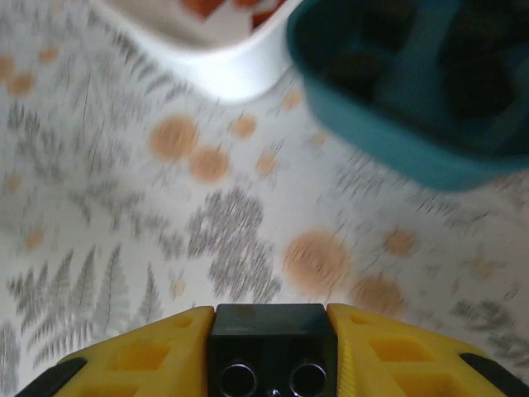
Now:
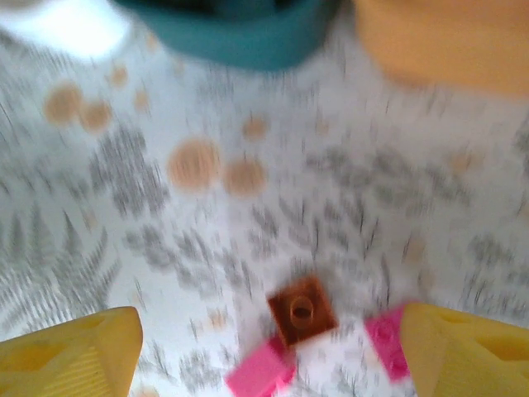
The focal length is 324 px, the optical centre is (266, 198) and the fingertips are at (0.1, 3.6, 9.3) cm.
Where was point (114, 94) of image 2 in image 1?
[235, 147]
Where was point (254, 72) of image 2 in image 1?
[410, 179]
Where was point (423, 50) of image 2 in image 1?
out of view
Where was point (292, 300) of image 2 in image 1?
out of view
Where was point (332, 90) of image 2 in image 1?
[501, 233]
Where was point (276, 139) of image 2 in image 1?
[423, 268]
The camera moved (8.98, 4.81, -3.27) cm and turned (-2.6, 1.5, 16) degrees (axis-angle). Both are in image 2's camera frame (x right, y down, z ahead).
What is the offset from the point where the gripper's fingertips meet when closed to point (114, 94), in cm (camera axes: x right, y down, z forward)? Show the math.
Same point in image 1: (235, 147)
Lens distortion: small
Corrected for the turn = (235, 147) rotated by (2.6, -1.5, -16) degrees = (211, 144)
Disparity in x = 211 - 114 = 97 px
Pixels from centre = 211 - 266 = -55 px
Depth = (focal length * move right - pixels from centre * move ahead) / disparity = (324 * 8.98 - (-55) * (-3.27)) / 97 = (2909.52 - 179.85) / 97 = 2729.67 / 97 = 28.1 cm
Right of the camera: about -13.4 cm
Down from the camera: about -9.1 cm
From the fingertips = (right, down, depth) - fingertips = (-13.4, -9.1, 28.1) - (0.1, 3.6, 9.3) = (-13.5, -12.7, 18.8) cm
Between the fingers? no
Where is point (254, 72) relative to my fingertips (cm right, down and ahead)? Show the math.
Same point in image 1: (410, 179)
Lens distortion: small
Corrected for the turn = (410, 179) rotated by (2.6, -1.5, -16) degrees = (388, 127)
Disparity in x = 388 - 254 = 134 px
Pixels from centre = 388 - 266 = 122 px
Depth = (focal length * move right - pixels from centre * move ahead) / disparity = (324 * 8.98 - 122 * (-3.27)) / 134 = (2909.52 - (-398.94)) / 134 = 3308.46 / 134 = 24.7 cm
Right of the camera = (x - centre x) * depth / focal length = (254 - 266) * 24.7 / 324 = -0.9 cm
Down from the camera = (y - centre y) * depth / focal length = (72 - 198) * 24.7 / 324 = -9.6 cm
From the fingertips = (right, down, depth) - fingertips = (-0.9, -9.6, 24.7) - (0.1, 3.6, 9.3) = (-1.0, -13.2, 15.4) cm
Between the fingers? no
